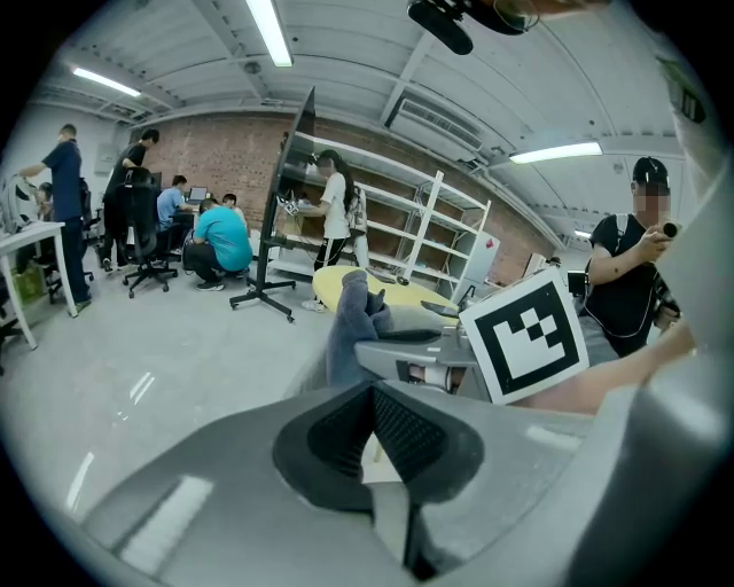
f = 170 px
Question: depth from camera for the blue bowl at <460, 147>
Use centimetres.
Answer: not in view

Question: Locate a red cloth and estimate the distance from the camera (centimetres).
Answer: no red cloth in this image

